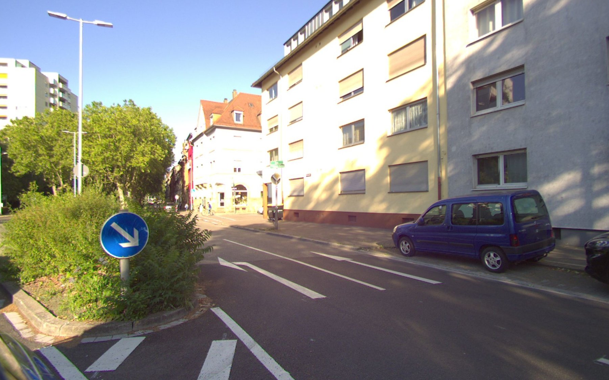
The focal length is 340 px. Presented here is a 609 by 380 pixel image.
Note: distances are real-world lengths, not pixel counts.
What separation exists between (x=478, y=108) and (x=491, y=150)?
1.83 metres

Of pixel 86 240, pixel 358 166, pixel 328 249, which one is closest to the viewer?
pixel 86 240

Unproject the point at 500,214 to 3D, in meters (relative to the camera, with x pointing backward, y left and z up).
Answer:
(-8.28, -4.74, -0.58)

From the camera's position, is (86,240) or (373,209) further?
(373,209)

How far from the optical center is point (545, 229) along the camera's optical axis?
7686mm

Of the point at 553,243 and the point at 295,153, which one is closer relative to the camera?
the point at 553,243

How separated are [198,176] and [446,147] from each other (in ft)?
144

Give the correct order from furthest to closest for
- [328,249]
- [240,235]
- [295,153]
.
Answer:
[295,153]
[240,235]
[328,249]

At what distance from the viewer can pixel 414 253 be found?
9.92 metres

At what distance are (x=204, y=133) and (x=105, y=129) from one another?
1300 cm

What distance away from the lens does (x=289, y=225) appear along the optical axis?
22654 mm

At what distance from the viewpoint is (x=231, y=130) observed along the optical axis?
46503 mm

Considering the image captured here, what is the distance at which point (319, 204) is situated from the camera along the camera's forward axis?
2272 cm

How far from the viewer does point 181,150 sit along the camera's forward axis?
7917 centimetres

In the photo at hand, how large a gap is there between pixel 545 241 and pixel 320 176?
15533 mm

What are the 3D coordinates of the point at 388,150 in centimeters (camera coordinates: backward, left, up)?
(-1708, -419, 193)

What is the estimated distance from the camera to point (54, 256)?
5.99 metres

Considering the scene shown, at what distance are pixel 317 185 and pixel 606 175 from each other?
15.3m

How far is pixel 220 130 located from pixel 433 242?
133 feet

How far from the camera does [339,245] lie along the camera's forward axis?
40.4 feet

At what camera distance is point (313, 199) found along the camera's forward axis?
23.3m

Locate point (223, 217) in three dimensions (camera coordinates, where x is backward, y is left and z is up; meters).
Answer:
(-36.68, 8.82, -2.94)
